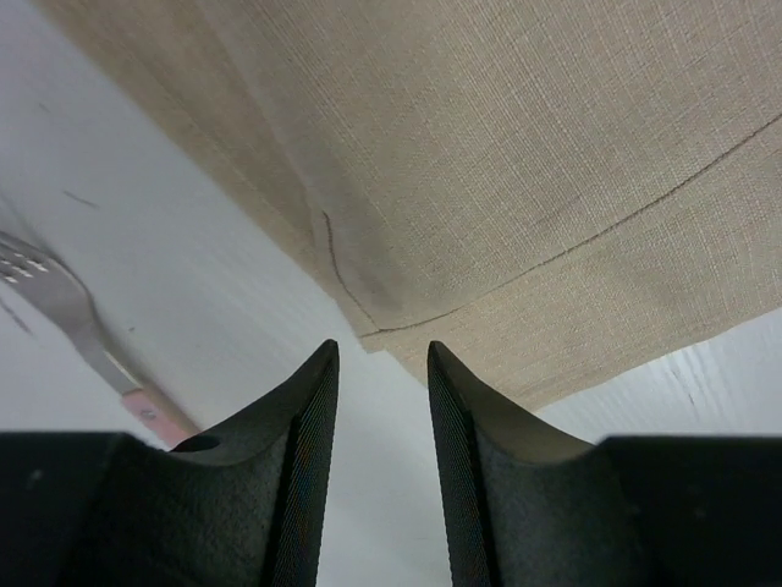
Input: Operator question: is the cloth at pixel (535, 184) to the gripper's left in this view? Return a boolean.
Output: False
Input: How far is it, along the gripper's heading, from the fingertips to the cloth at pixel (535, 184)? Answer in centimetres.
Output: 4.3 cm.
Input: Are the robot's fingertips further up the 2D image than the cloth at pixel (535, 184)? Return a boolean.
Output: False.
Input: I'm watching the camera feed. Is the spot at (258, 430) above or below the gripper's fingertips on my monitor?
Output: Below.
